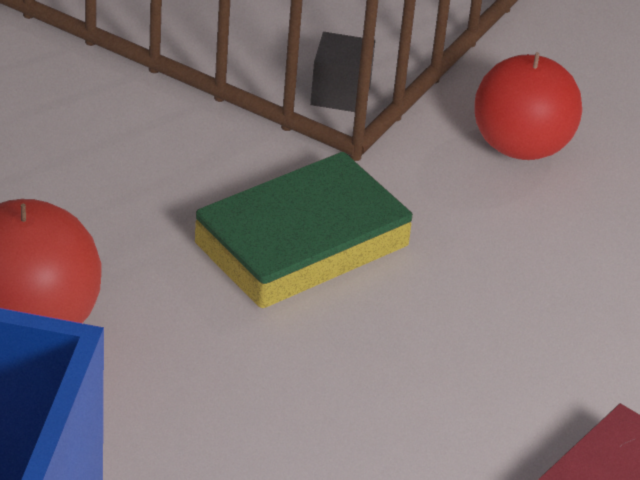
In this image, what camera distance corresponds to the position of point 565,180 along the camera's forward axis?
1.277 metres

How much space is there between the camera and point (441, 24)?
4.308 ft

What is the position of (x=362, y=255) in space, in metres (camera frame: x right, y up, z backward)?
(0.024, -0.009, -1.196)

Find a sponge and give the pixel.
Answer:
[302,229]

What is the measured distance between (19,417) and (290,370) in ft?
0.755

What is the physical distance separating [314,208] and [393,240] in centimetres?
4.9

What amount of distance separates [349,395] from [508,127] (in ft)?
0.725

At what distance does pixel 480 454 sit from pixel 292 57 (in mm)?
291

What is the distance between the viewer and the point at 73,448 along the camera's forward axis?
2.901 feet

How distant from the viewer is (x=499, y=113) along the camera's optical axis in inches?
49.39

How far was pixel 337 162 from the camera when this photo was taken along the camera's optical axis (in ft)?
4.049

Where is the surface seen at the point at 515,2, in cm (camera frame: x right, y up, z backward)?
(13.1, 15.9, -140.8)

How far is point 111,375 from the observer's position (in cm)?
112.2

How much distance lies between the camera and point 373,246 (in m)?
1.197

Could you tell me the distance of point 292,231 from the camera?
118.4 centimetres

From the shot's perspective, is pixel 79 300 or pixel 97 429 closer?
pixel 97 429

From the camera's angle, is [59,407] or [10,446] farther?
[10,446]

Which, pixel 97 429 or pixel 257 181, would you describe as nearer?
pixel 97 429
